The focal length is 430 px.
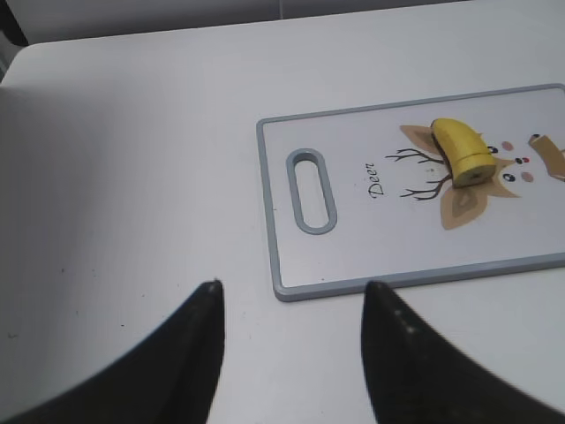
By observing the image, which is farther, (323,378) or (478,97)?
(478,97)

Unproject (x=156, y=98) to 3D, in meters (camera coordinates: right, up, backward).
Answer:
(-0.154, 0.120, -0.531)

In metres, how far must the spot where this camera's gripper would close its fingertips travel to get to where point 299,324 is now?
0.233

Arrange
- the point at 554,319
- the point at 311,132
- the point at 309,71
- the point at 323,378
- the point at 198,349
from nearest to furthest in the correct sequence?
1. the point at 198,349
2. the point at 323,378
3. the point at 554,319
4. the point at 311,132
5. the point at 309,71

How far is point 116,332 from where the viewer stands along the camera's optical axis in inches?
13.62

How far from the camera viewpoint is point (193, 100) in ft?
1.723

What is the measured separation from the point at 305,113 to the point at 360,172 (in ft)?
0.351

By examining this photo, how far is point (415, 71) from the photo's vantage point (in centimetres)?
53.9

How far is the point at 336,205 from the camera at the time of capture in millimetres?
410

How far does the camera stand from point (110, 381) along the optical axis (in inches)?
2.88

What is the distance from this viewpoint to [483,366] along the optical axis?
78 millimetres

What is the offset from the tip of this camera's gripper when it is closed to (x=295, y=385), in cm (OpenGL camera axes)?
(0.7, -10.4, -19.4)

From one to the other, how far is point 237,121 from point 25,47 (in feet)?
1.335

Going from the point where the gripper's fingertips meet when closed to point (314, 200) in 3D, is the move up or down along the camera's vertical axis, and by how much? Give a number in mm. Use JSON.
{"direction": "up", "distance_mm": 28}

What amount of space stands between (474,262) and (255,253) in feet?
0.607

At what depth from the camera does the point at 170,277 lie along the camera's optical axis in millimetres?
374

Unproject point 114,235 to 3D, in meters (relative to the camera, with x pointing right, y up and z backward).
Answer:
(-0.156, -0.036, -0.405)

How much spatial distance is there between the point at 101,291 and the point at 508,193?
0.377 metres

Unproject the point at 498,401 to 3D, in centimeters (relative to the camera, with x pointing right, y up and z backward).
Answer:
(3.3, -3.1, -6.7)

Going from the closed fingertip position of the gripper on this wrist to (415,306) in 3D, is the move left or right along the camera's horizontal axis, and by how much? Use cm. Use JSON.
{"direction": "right", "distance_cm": 2.8}

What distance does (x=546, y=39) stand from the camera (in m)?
0.567

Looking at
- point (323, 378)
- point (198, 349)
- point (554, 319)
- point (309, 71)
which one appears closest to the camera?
point (198, 349)

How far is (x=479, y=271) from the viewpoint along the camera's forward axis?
14.19 inches

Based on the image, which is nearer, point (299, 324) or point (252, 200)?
point (299, 324)

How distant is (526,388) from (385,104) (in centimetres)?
45.5

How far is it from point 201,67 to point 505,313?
1.453 feet
